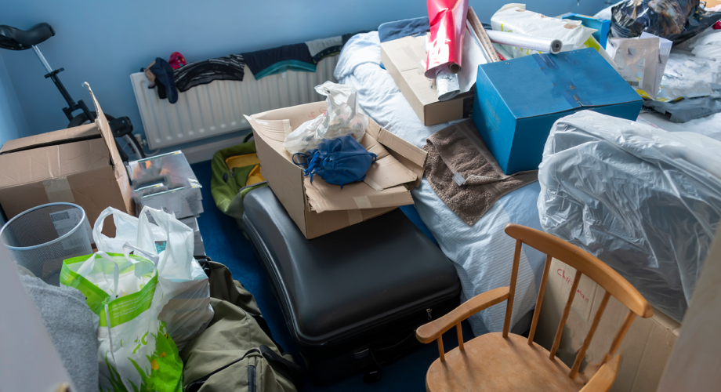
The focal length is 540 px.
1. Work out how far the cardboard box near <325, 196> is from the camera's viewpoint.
1.66 m
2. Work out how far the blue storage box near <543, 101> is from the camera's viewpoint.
1.64 m
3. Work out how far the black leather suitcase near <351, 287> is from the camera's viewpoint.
1.55 m
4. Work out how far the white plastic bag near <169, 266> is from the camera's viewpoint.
1.41 m
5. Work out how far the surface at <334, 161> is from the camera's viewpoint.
1.68 m
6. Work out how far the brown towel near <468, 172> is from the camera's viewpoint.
1.75 m
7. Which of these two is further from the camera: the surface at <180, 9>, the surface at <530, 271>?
the surface at <180, 9>
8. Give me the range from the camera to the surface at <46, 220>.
1.49 m
